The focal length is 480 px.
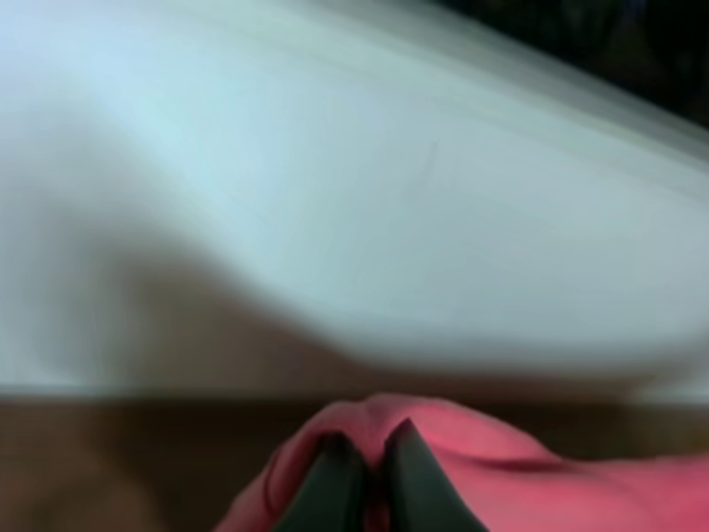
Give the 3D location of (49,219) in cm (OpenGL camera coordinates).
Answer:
(-17.6, 2.7, -28.4)

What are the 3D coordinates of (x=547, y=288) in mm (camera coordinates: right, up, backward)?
(177, -21, -433)

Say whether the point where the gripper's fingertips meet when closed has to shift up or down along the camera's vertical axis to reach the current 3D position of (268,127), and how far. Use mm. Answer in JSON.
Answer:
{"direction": "up", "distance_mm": 109}

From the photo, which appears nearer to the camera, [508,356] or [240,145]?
[240,145]

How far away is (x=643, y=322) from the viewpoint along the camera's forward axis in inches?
20.65

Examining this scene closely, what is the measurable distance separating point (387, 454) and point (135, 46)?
0.220 m

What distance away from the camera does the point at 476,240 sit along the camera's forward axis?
0.364m

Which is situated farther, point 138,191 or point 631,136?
point 631,136

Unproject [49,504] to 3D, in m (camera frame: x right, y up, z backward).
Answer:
(-0.231, -0.181, -0.371)

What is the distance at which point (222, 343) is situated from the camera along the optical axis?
0.407 metres

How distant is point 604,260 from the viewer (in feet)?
1.368

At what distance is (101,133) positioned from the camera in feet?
0.818

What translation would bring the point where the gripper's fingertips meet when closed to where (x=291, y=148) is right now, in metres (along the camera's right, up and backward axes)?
(-0.039, 0.101, -0.180)

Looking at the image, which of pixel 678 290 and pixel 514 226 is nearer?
pixel 514 226

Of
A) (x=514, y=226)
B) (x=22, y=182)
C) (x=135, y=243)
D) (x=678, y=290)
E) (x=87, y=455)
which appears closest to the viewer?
(x=22, y=182)

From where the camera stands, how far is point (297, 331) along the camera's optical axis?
1.354ft

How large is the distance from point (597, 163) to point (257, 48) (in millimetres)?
240

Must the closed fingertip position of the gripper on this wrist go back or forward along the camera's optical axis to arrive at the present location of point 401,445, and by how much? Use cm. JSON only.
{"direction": "back", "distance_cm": 2.0}

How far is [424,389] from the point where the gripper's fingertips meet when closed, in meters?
0.472

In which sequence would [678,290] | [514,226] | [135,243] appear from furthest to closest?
[678,290], [514,226], [135,243]

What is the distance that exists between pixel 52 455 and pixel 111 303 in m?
0.151

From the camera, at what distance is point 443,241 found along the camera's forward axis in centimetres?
35.9

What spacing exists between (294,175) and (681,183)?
0.301 m

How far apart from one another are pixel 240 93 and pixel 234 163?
4.3cm

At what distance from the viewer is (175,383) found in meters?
0.443

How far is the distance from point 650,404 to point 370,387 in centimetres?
53.3

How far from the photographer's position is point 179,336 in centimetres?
38.9
